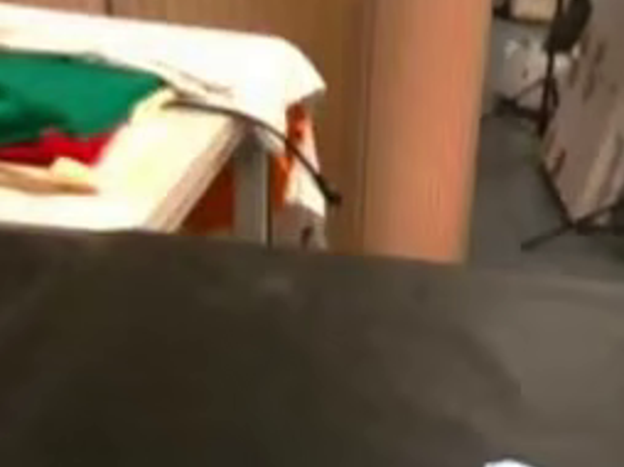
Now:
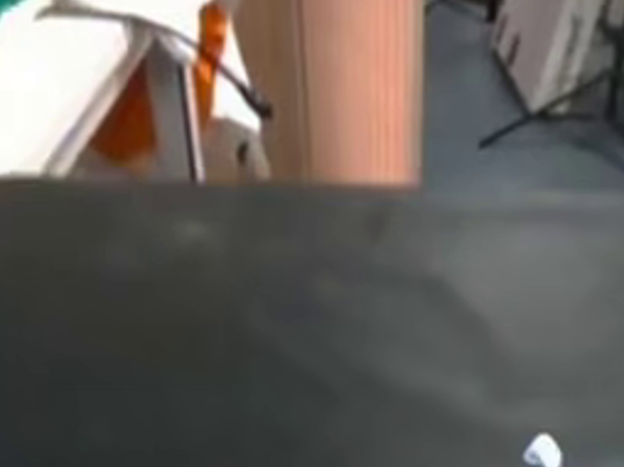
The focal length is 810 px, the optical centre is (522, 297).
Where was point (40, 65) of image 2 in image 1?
[162, 146]
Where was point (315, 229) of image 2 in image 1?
[378, 292]
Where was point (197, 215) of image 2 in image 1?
[279, 272]
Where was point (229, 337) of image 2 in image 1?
[306, 365]
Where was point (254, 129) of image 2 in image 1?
[320, 214]
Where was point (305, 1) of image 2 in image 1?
[373, 107]
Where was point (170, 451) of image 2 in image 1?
[258, 440]
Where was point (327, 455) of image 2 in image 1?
[376, 456]
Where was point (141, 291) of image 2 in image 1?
[239, 325]
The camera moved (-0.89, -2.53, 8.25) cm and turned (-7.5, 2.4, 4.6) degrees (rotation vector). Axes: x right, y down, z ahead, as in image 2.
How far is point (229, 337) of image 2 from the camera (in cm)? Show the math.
Same point in image 1: (306, 365)
Lens distortion: small
Without the rotation = (306, 365) rotated by (7.5, -2.4, -4.6) degrees = (272, 278)
Parallax in y = 278 − 337 = -59 px
Pixels from centre = 278 − 297 = -19 px
Depth = (focal length × move down − pixels from centre × move ahead) ÷ parallax = (810 × (-2.53) − (-19) × 8.25) ÷ (-59) = (-2049.3 − (-156.75)) ÷ (-59) = -1892.55 ÷ (-59) = 32.1 cm
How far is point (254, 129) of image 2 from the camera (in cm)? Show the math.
Same point in image 1: (320, 214)
Lens distortion: small
Without the rotation = (320, 214) rotated by (7.5, -2.4, -4.6) degrees = (268, 122)
Parallax in x = 268 − 254 = 14 px
Pixels from centre = 268 − 522 = -254 px
Depth = (focal length × move right − pixels from centre × move ahead) ÷ parallax = (810 × (-0.89) − (-254) × 8.25) ÷ 14 = (-720.9 − (-2095.5)) ÷ 14 = 1374.6 ÷ 14 = 98.2 cm
